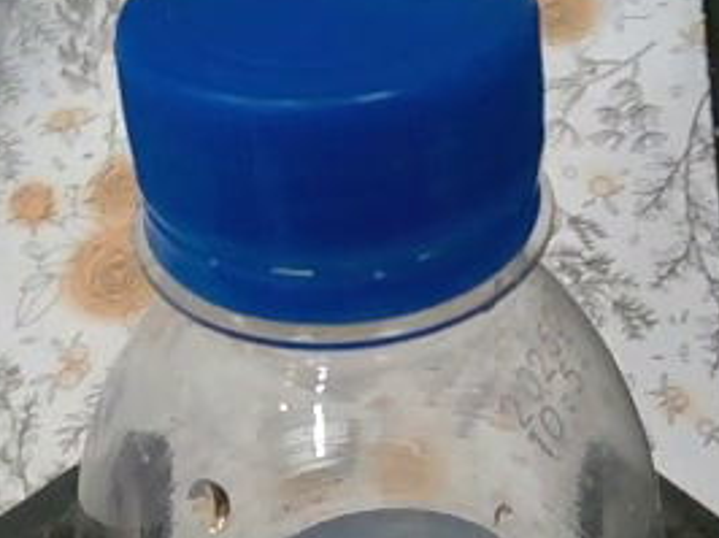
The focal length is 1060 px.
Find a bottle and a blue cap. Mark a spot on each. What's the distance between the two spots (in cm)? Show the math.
Bottle: at (368, 509), depth ≈ 8.2 cm
Blue cap: at (333, 90), depth ≈ 6.2 cm
Offset in the image plane ≈ 2.8 cm
Depth offset = 8.2 − 6.2 = 2.0 cm
Straight-line distance = √(offset in the image plane² + depth offset²) = √(2.8² + 2.0²) = 3.4 cm
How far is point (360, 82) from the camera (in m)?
0.063
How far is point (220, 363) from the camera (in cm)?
8.0
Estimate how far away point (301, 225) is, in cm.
6.7
